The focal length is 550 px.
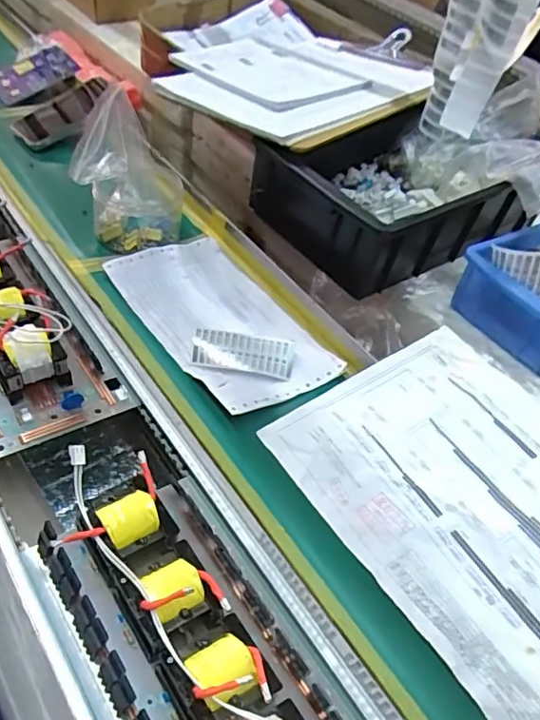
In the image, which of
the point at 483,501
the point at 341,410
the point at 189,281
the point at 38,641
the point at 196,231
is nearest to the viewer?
the point at 38,641

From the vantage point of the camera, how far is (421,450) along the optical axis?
463 mm

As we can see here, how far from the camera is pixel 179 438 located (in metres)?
0.459

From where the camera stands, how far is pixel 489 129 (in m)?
0.701

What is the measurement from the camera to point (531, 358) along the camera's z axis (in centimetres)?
54.0

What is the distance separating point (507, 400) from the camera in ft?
1.625

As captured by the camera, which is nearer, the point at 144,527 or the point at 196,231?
the point at 144,527

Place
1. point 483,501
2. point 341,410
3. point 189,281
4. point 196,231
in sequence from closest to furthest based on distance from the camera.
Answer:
point 483,501 < point 341,410 < point 189,281 < point 196,231

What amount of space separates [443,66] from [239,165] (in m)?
0.302

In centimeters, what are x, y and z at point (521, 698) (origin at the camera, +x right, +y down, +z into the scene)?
(16.5, 22.4, 35.2)

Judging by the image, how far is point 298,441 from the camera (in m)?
0.468

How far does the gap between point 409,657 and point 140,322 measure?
1.247 ft

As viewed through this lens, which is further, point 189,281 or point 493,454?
point 189,281

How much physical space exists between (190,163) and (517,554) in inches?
28.68

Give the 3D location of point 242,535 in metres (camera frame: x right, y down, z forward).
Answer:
(-0.020, 0.135, 0.404)

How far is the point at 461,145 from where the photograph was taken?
0.705 m

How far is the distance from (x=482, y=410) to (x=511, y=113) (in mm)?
376

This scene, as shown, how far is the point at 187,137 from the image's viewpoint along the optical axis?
890mm

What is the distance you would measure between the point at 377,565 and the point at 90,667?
22.0cm

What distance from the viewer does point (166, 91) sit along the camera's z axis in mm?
712

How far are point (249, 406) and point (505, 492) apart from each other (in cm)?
21.3

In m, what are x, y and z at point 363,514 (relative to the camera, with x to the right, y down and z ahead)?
(0.073, 0.124, 0.431)

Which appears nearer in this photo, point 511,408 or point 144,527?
point 144,527
